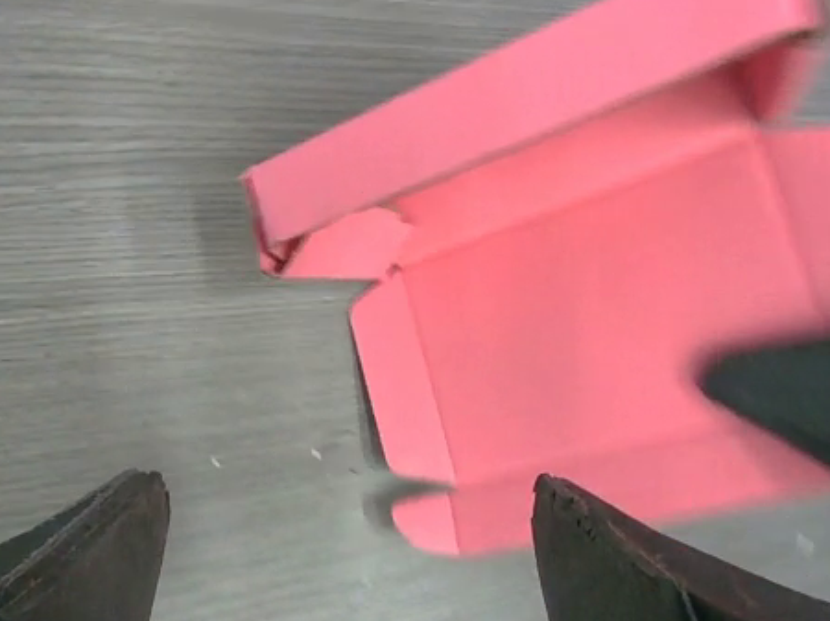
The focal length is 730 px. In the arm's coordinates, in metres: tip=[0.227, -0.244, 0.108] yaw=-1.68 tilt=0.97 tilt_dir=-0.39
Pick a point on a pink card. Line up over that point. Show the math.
Pink card: at (578, 216)
Going straight down, the gripper lands at: (238, 469)
Error right in the picture ≈ 0.089 m
Error up in the picture ≈ 0.078 m
Picture right, in the arm's axes = (cos(yaw), sin(yaw)) = (cos(-1.68), sin(-1.68)) = (-0.109, -0.994)
Picture up, in the arm's axes = (-sin(yaw), cos(yaw)) = (0.994, -0.109)
Move = error right × picture right + error up × picture up = 0.089 × (-0.109, -0.994) + 0.078 × (0.994, -0.109) = (0.068, -0.097) m
New position = tip + move = (0.227, -0.244) + (0.068, -0.097) = (0.295, -0.341) m
Length of the move = √(0.068² + (-0.097)²) = 0.118 m
Lined up to begin with (within 0.02 m)? 0.118 ≥ 0.02, so no
